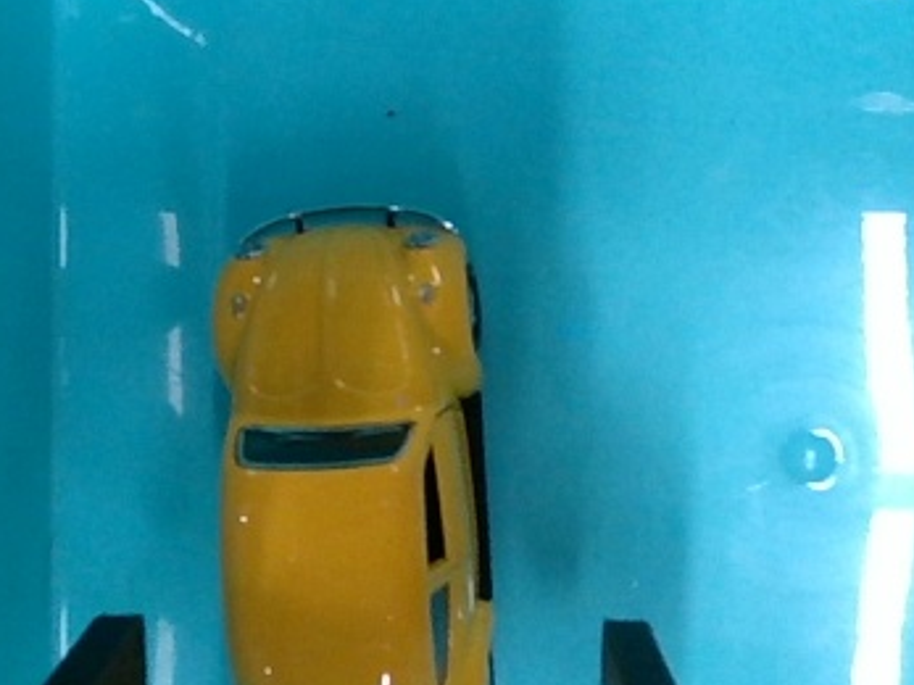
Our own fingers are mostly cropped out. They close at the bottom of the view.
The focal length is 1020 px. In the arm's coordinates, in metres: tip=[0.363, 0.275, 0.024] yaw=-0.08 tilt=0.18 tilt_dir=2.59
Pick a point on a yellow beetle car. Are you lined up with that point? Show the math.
Yellow beetle car: pixel (354, 517)
Spot straight below the gripper: (373, 660)
Error right in the image: about -0.002 m
Error up in the image: about 0.024 m
Image right, in the arm's axes = (cos(yaw), sin(yaw)) = (cos(-0.08), sin(-0.08)) = (0.997, -0.080)
Image up, in the arm's axes = (-sin(yaw), cos(yaw)) = (0.080, 0.997)
Move = error right * image right + error up * image up = -0.002 * (0.997, -0.080) + 0.024 * (0.080, 0.997) = (0.000, 0.024) m
New position = tip + move = (0.363, 0.275) + (0.000, 0.024) = (0.363, 0.299) m
Length of the move = sqrt(0.000^2 + 0.024^2) = 0.024 m
Lined up (within 0.02 m)? 0.024 >= 0.02, so no
